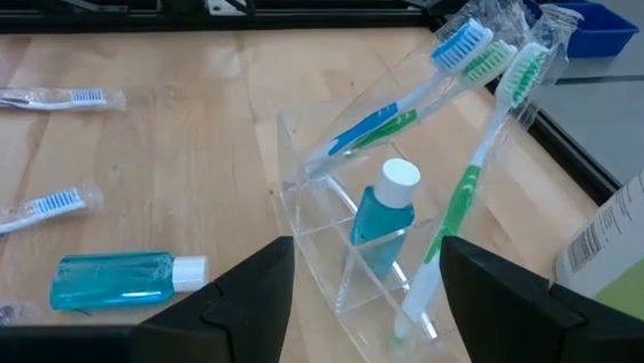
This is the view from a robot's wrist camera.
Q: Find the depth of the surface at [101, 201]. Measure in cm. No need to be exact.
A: I'd estimate 29 cm.
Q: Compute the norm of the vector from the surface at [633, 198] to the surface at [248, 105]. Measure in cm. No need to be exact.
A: About 33 cm, straight-line.
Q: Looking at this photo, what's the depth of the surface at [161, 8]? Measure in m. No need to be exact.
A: Looks like 0.48 m.
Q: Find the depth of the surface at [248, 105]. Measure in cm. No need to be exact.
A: That's 40 cm.
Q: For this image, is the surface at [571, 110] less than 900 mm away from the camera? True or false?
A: false
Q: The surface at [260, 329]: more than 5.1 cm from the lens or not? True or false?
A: true
